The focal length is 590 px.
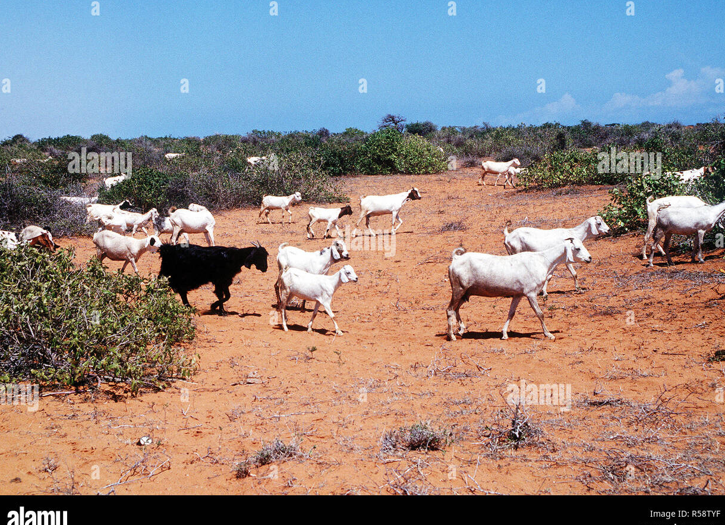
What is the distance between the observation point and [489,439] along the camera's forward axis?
5.10m

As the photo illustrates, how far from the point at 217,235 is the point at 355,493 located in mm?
14438

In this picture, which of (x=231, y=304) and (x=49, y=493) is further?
(x=231, y=304)

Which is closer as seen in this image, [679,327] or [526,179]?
[679,327]

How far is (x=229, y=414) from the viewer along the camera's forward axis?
592cm

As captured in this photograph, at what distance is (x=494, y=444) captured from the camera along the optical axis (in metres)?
4.98

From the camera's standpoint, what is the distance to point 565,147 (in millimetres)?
32825

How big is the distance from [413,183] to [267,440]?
22.5 meters

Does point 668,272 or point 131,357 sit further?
point 668,272

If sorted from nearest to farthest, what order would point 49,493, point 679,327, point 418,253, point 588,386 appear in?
point 49,493 → point 588,386 → point 679,327 → point 418,253

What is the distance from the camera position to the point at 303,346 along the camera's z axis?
8.26m

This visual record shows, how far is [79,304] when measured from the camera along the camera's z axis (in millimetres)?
6525

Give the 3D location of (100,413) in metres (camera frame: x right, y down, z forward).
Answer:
(-2.53, 1.46, 5.66)

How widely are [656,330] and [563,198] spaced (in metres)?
12.2

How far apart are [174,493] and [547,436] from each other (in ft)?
10.3

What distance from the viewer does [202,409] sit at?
6066 millimetres

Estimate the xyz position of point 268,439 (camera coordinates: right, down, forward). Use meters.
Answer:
(-0.85, 1.59, 5.28)

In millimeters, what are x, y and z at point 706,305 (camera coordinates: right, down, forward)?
(5249, 653, 8936)

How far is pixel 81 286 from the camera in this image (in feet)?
22.6

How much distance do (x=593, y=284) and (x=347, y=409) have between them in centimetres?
683

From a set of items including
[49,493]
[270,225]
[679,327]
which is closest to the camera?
[49,493]

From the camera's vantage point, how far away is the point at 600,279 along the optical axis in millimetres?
11277

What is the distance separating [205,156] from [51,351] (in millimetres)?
24597
